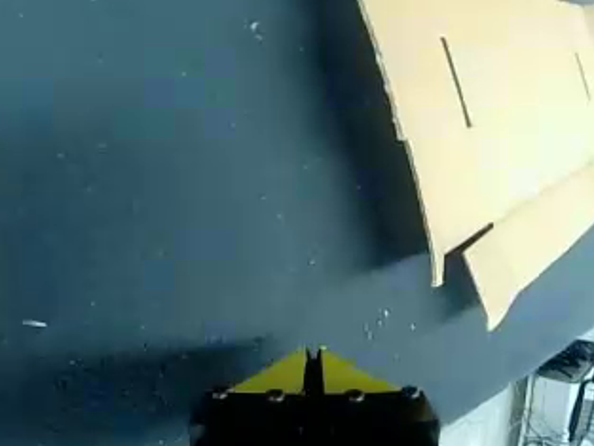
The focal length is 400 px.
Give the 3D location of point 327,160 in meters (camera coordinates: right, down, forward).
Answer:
(0.010, -0.021, 0.132)

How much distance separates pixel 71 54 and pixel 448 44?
0.16 m

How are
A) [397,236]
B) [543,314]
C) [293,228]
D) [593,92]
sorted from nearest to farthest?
1. [293,228]
2. [397,236]
3. [543,314]
4. [593,92]

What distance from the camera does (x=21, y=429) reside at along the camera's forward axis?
84 mm

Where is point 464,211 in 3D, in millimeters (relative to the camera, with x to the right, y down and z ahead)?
(73, -5, 163)

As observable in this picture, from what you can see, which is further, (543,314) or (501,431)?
(501,431)

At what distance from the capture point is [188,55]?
0.360ft

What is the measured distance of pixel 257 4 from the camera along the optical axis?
0.12 metres

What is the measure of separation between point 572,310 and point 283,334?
22.6cm

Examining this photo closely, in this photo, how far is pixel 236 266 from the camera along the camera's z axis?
0.385 ft

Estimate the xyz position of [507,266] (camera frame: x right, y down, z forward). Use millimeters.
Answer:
(100, 21, 171)

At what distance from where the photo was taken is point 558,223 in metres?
0.21

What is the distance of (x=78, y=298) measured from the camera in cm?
9.5

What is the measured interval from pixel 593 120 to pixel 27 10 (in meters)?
0.37

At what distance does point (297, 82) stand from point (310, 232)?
50mm

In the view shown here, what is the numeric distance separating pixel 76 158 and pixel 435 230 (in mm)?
121

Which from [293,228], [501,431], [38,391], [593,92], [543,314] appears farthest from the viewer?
[501,431]

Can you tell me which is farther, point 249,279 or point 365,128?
point 365,128

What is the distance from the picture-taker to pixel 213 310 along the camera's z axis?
114 millimetres

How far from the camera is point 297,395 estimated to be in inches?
3.27

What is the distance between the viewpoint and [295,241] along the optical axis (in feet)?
0.41

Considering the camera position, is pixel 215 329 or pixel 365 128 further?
pixel 365 128
